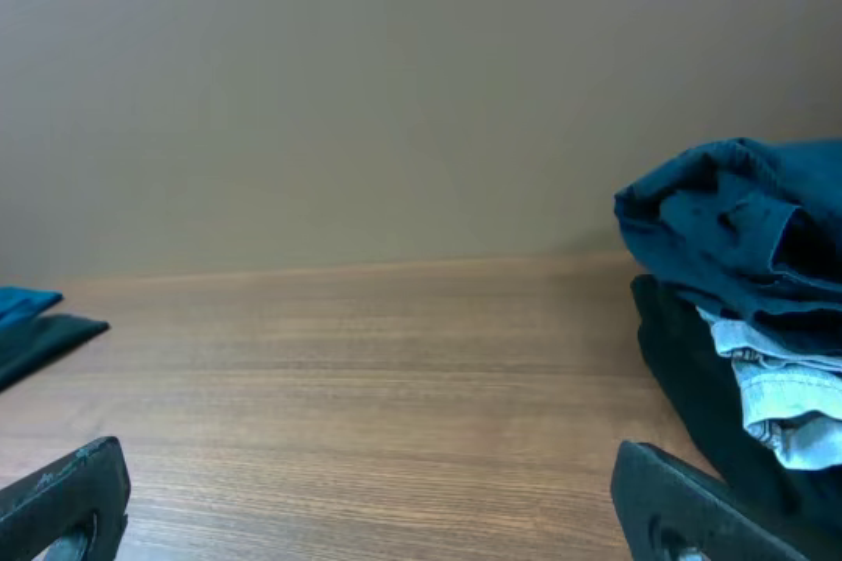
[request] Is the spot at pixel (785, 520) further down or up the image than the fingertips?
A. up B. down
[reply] B
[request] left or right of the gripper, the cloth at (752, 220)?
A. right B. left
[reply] A
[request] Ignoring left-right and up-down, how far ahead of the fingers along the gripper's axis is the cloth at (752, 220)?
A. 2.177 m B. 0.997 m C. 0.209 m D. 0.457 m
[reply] C
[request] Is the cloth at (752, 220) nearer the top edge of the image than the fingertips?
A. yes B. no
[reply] A
